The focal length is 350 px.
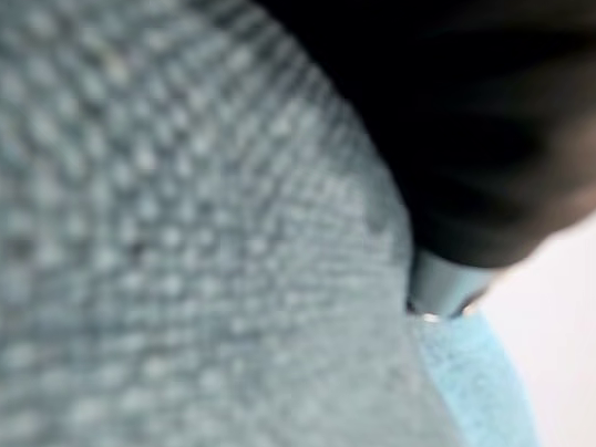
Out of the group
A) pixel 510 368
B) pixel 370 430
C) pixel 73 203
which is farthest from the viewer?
pixel 510 368

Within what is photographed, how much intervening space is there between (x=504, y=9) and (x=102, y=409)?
0.08 metres

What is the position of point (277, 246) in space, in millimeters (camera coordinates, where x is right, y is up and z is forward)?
(-4, -4, 61)

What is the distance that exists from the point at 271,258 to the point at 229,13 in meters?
0.04

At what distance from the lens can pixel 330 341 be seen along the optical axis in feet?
0.21

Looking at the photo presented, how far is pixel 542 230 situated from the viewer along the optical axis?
66 mm

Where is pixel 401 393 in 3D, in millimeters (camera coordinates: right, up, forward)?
(24, -39, 79)

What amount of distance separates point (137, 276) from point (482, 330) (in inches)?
4.30

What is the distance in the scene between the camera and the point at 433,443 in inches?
3.26

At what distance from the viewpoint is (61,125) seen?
45 mm

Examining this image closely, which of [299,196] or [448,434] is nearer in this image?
[299,196]

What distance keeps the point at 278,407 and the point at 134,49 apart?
0.06m

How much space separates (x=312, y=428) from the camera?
60mm

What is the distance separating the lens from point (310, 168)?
0.07m

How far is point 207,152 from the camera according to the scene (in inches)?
2.22

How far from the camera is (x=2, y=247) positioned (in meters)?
0.04

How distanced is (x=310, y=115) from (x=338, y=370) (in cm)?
4.9

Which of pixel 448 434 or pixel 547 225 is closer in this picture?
pixel 547 225

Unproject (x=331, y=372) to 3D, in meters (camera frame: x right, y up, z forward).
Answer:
(0.006, -0.028, 0.064)

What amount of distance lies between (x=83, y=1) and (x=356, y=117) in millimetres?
48

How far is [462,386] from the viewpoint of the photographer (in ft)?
0.35

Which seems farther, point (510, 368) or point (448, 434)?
point (510, 368)

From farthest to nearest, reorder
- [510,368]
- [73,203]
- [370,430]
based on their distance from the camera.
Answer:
[510,368]
[370,430]
[73,203]
